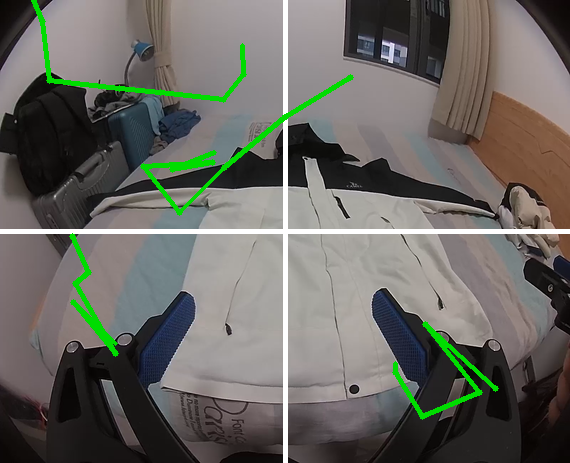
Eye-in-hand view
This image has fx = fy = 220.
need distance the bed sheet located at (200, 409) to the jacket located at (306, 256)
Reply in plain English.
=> The bed sheet located at (200, 409) and the jacket located at (306, 256) are 321 millimetres apart.
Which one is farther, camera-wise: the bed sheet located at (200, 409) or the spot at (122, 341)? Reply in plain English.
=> Between the spot at (122, 341) and the bed sheet located at (200, 409), the one that lies farther from the camera is the bed sheet located at (200, 409).
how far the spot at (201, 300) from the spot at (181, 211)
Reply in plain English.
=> The vector from the spot at (201, 300) to the spot at (181, 211) has a length of 290 millimetres.
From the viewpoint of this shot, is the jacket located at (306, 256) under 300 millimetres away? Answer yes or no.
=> No.
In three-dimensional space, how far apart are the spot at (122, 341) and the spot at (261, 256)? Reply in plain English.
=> The Euclidean distance from the spot at (122, 341) to the spot at (261, 256) measures 355 millimetres.
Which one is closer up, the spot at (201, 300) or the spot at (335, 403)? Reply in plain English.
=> Between the spot at (201, 300) and the spot at (335, 403), the lens is nearest to the spot at (335, 403).
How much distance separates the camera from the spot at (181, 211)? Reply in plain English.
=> The depth of the spot at (181, 211) is 528 millimetres.
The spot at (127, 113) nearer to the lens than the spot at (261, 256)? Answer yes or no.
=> No.
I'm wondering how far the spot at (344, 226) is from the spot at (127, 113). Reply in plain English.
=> The 3D distance between the spot at (127, 113) and the spot at (344, 226) comes to 988 millimetres.
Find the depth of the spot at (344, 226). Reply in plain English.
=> The spot at (344, 226) lies at roughly 494 millimetres from the camera.
